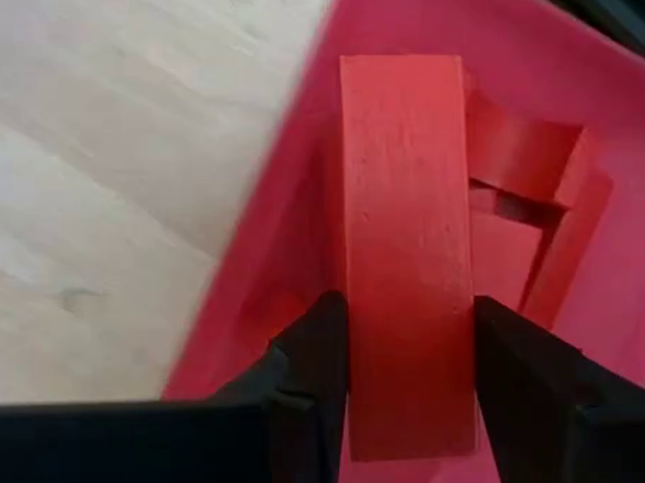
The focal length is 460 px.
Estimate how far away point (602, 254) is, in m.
0.16
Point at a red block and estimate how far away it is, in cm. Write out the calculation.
Position in the image: (406, 220)
Opposite edges: (340, 259), (468, 253)
Apparent size = sqrt((468 - 340)**2 + (259 - 253)**2) = 128 px
Actual size ~ 2.6 cm
Depth = focal length * actual size / apparent size = 460 * 2.6 / 128 = 9.3 cm
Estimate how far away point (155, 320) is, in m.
0.18
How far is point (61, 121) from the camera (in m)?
0.16
